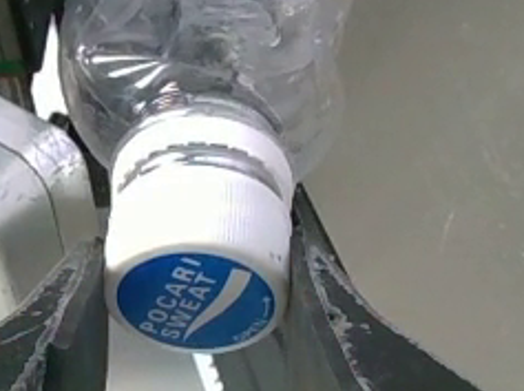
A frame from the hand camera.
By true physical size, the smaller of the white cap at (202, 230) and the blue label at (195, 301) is the blue label.
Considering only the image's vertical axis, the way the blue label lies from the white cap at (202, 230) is down.
